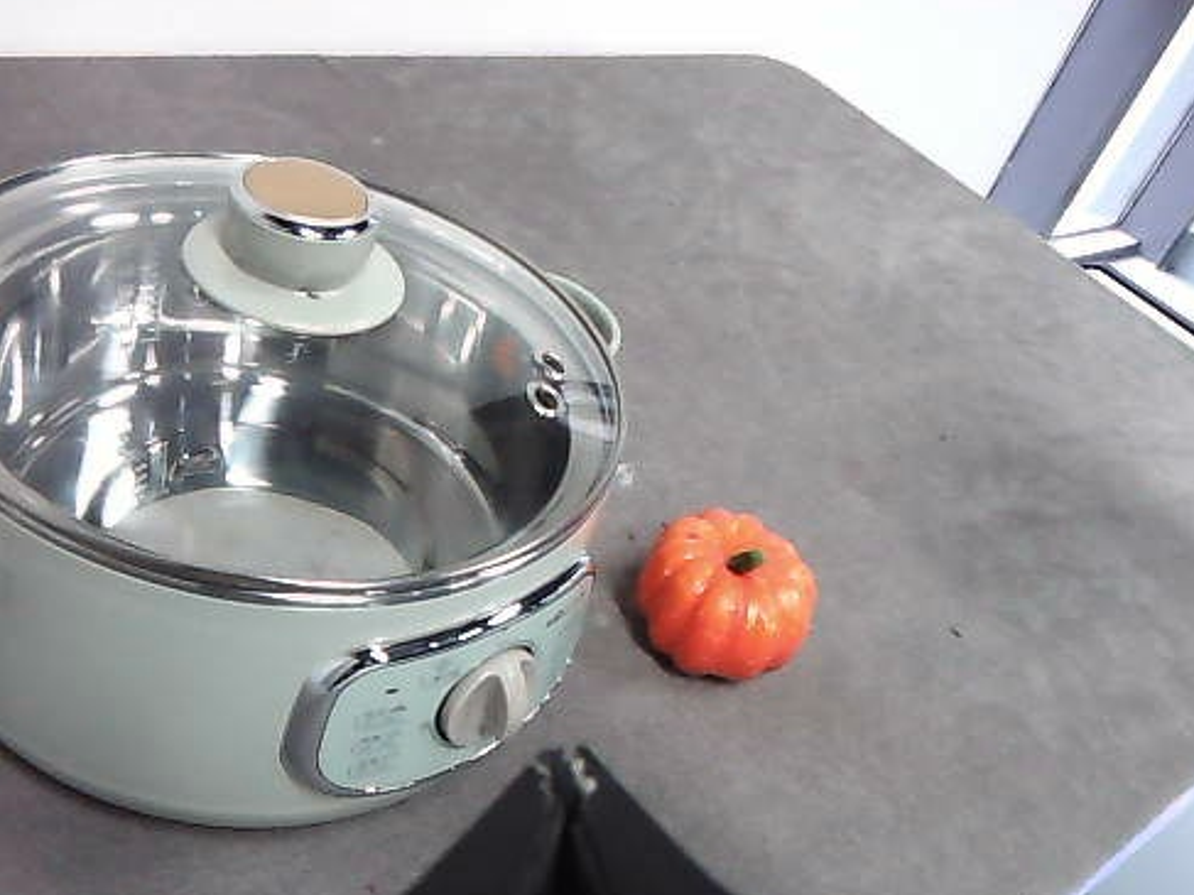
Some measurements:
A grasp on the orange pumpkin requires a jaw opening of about 7.9 cm.
